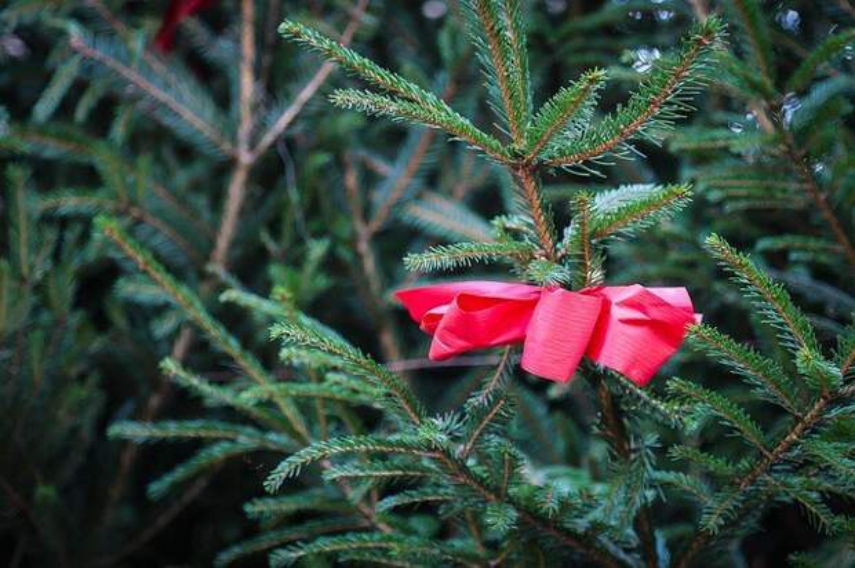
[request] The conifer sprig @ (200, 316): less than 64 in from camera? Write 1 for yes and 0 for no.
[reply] 1
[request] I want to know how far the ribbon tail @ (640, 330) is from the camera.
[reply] 24.7 in
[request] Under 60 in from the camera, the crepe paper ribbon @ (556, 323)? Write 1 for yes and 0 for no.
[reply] 1
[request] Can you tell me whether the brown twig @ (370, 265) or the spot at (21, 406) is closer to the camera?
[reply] the spot at (21, 406)
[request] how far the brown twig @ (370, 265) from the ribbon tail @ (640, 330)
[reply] 20.5 in
